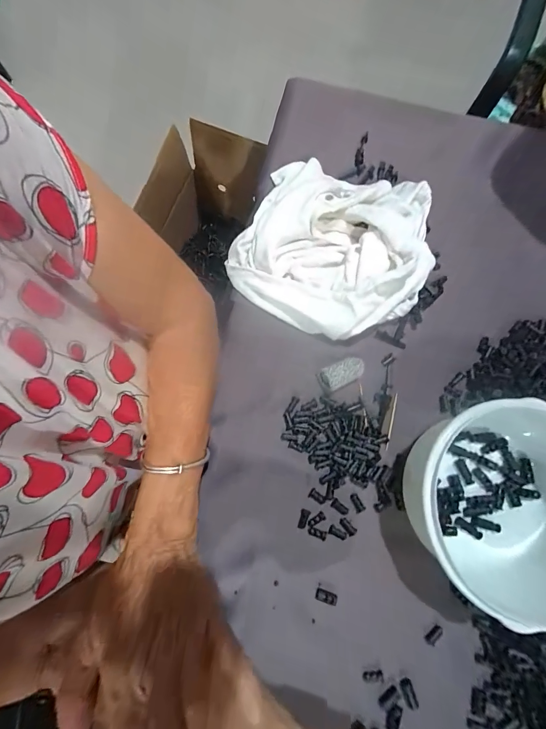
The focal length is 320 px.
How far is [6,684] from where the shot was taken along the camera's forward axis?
7.19 inches

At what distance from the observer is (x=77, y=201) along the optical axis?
0.170 metres

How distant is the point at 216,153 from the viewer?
69.6 cm

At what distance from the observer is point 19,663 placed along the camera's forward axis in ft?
0.628

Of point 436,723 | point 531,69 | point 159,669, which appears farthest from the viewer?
point 531,69

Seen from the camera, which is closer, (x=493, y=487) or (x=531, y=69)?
(x=493, y=487)

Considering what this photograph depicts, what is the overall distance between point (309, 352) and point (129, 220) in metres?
0.199

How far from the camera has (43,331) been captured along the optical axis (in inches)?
6.74

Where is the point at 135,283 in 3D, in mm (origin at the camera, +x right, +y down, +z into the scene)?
(-102, -60, 234)

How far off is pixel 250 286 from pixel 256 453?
0.573 feet

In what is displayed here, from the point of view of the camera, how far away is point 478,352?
342 millimetres

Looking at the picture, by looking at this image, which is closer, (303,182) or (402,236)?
(402,236)

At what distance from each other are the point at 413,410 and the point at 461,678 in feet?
0.770

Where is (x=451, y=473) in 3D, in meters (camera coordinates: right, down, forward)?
(0.177, 0.108, 0.316)

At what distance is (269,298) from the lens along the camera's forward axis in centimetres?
34.0

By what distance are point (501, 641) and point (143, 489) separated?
0.337 m

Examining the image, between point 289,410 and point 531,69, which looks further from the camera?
point 531,69

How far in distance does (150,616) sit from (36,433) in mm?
135

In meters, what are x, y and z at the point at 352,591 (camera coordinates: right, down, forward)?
(0.074, 0.210, 0.293)

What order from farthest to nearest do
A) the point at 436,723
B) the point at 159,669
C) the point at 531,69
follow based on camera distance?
the point at 531,69 → the point at 436,723 → the point at 159,669

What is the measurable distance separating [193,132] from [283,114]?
0.971ft

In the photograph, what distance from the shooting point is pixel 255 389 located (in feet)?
1.057

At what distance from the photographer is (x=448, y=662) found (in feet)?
0.922
